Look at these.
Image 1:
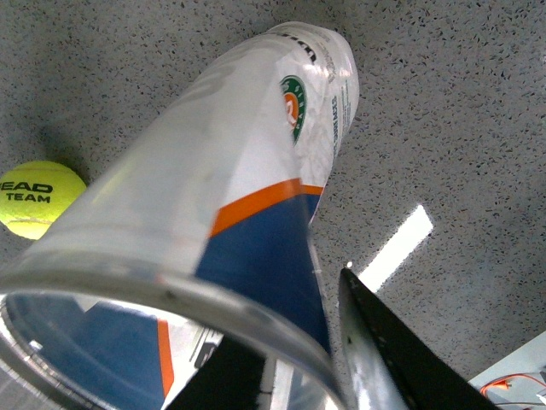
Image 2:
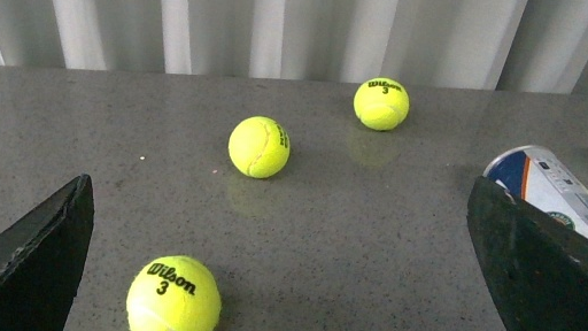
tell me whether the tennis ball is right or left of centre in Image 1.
left
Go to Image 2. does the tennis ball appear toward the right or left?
left
